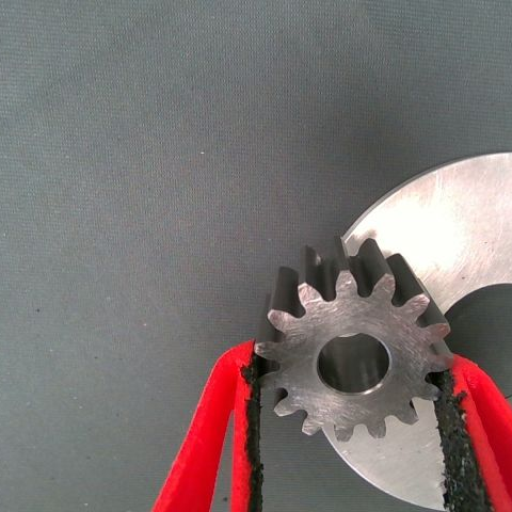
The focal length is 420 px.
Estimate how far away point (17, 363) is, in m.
0.145
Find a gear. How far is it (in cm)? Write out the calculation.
Pixel: (367, 378)
Edges: (268, 313), (443, 369)
Size in pixels = sqrt((443 - 268)**2 + (369 - 313)**2) = 184 px
True size ~ 3.9 cm
Distance = focal length * true size / size in pixels = 420 * 3.9 / 184 = 8.9 cm
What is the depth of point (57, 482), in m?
0.157
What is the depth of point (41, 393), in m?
0.148
